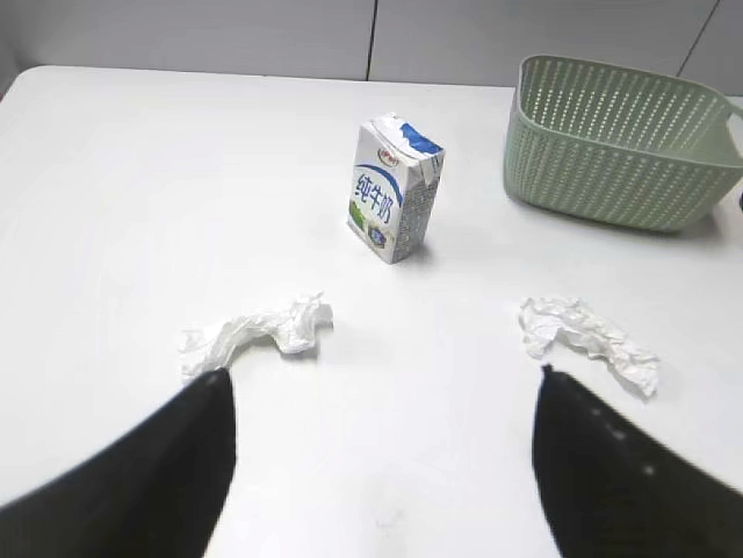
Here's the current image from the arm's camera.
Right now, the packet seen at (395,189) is 32 cm from the gripper tips.
